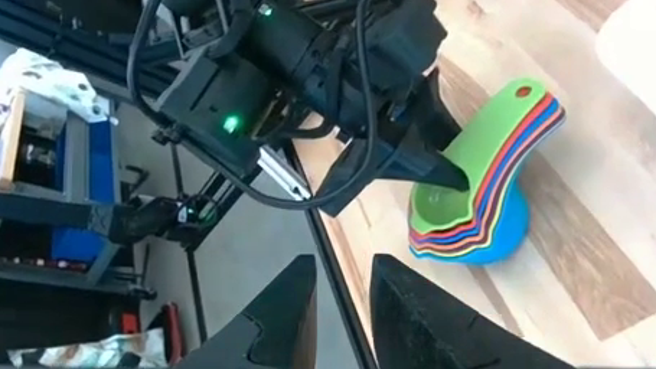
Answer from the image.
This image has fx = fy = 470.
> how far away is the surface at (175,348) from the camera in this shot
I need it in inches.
86.4in
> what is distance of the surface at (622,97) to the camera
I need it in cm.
35.3cm
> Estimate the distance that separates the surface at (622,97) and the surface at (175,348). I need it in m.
2.246m
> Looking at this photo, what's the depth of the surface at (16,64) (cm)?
237.7cm
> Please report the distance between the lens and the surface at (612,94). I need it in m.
0.358m
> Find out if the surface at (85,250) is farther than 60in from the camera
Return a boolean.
true
